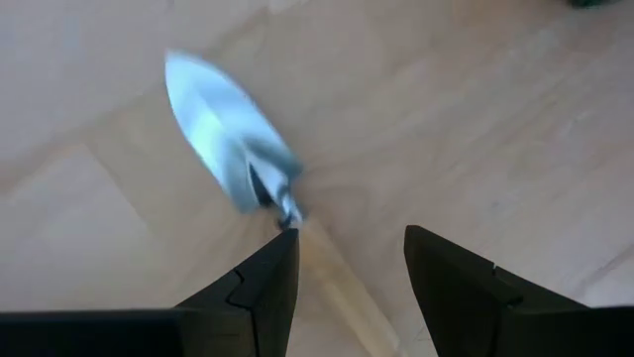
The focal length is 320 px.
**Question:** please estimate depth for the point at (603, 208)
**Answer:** ~16.4cm.

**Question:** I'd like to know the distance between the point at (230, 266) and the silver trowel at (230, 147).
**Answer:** ~5.3cm.

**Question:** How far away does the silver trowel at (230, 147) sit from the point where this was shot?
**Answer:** ~12.4cm.

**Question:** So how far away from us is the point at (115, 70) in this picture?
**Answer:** ~12.5cm.

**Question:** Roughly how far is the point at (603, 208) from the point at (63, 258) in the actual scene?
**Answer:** ~25.5cm.

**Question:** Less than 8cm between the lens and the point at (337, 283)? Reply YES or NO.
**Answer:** NO.

